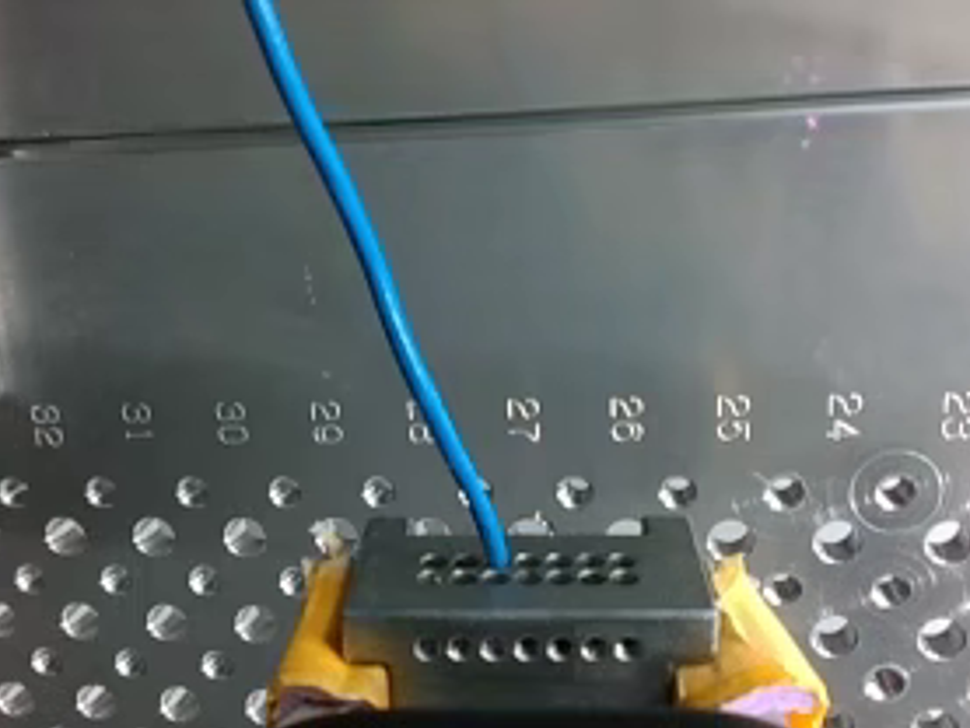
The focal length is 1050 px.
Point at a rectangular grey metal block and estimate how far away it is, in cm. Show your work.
Position in the image: (534, 596)
Endpoints: (341, 616), (715, 611)
Apparent size = sqrt((715 - 341)^2 + (616 - 611)^2) = 374 px
Physical size: about 4.1 cm
Depth = focal length * physical size / apparent size = 1050 * 4.1 / 374 = 11.5 cm
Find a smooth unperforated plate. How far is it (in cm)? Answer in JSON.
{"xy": [814, 229], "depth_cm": 18.7}
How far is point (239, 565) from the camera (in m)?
0.224
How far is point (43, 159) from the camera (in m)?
0.203
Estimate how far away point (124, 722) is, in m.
0.240
